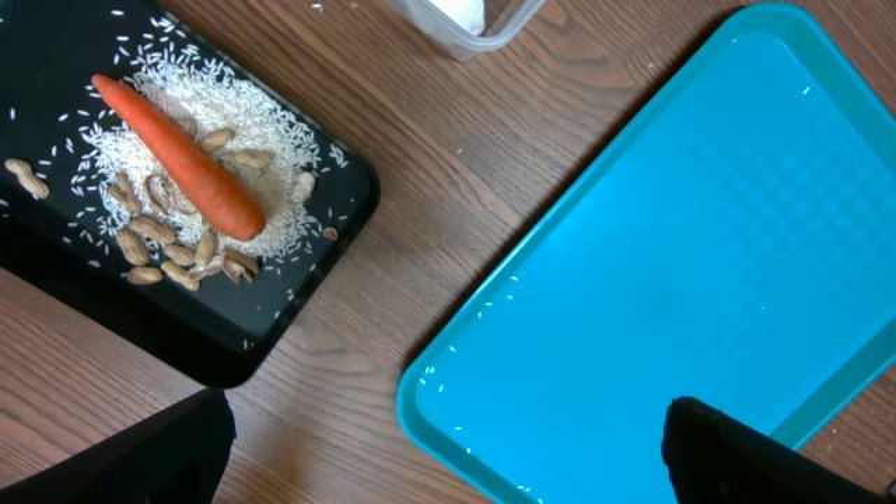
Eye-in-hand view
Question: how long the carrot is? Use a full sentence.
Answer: A ruler laid along the carrot would read about 14.0cm.

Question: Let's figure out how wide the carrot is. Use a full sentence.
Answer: The true width of the carrot is 2.5cm.

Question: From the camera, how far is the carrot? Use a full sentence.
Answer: The depth of the carrot is 27.6cm.

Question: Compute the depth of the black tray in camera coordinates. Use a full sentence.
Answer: The image puts the black tray at a depth of 32.7cm.

